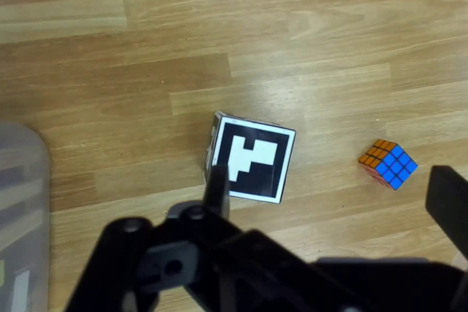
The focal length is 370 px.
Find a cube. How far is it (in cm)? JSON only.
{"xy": [389, 165], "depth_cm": 30.8}
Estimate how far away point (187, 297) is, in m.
0.32
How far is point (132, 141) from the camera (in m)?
0.30
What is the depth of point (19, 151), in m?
0.24
